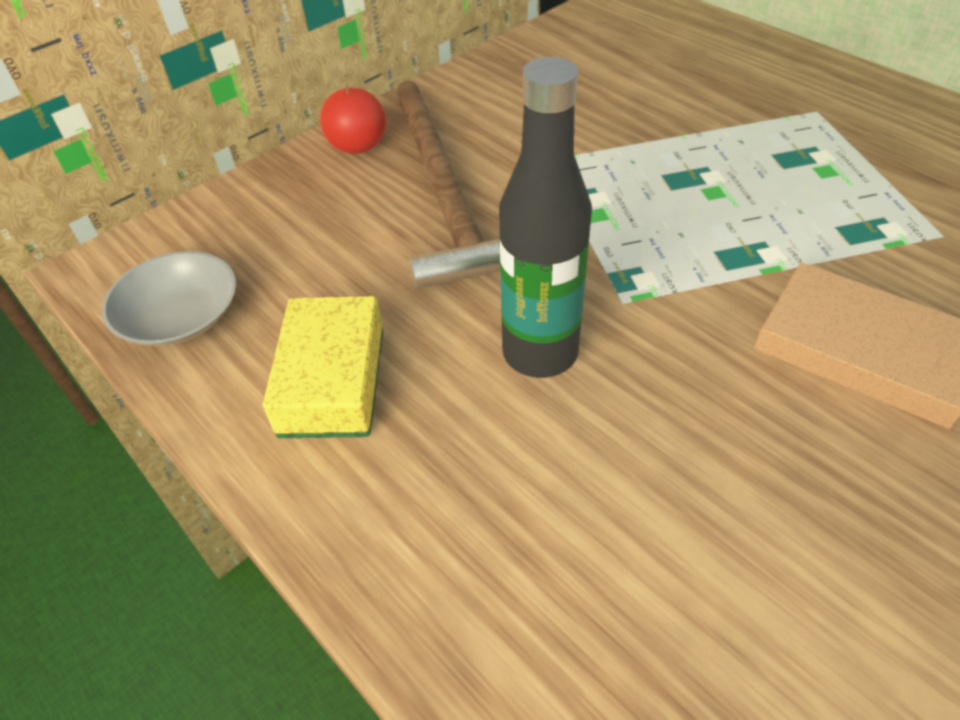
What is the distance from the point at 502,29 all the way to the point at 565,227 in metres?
0.832

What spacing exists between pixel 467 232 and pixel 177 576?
3.670 ft

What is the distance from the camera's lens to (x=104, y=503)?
5.099 feet

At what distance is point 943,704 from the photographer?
0.407 metres

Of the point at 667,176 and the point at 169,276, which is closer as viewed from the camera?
the point at 169,276

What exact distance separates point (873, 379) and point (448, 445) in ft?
1.003

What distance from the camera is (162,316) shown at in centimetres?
61.8

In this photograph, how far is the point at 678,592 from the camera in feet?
1.487

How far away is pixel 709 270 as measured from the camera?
0.635 metres

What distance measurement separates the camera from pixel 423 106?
2.551ft

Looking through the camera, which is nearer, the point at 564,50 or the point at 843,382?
the point at 843,382

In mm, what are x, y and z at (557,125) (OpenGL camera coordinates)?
(44, 132, -420)

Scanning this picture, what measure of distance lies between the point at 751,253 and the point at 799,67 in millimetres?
335

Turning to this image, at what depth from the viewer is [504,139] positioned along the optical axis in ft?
2.540

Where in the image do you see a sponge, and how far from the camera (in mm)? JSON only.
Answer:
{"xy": [325, 368], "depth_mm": 528}

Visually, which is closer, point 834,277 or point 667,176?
point 834,277

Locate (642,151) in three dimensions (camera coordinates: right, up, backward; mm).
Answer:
(164, 210, -751)

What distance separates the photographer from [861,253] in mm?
642
